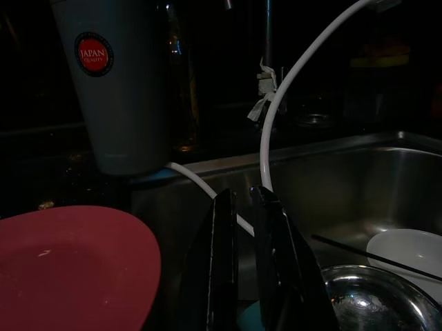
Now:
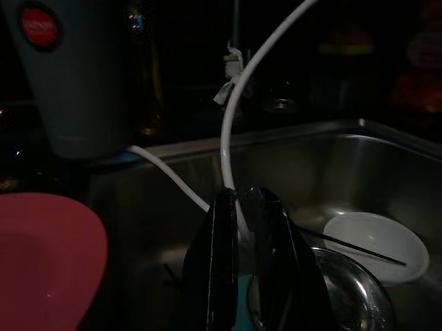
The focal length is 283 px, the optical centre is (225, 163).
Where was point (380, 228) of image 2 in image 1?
[430, 246]
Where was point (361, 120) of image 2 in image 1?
[400, 132]
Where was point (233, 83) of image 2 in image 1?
[267, 100]
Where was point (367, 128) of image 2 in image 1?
[407, 140]
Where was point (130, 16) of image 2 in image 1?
[170, 42]
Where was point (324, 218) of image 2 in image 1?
[366, 235]
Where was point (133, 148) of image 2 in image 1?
[172, 165]
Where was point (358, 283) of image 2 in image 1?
[413, 304]
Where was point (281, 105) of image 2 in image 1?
[314, 120]
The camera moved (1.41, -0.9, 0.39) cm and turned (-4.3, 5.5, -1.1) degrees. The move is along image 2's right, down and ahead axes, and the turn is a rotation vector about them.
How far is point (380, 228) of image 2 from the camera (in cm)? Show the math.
In image 1: (430, 246)
Lens distortion: small
Without the rotation = (430, 246) rotated by (4.3, -5.5, 1.1) degrees = (387, 222)
Shift in x = 387 - 380 = 7 px, too small to triangulate
Estimated depth ~ 50.3 cm
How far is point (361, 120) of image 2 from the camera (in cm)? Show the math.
In image 1: (400, 132)
Lens distortion: small
Without the rotation = (400, 132) rotated by (4.3, -5.5, 1.1) degrees = (367, 115)
Shift in x = 367 - 361 = 6 px, too small to triangulate
Estimated depth ~ 56.3 cm
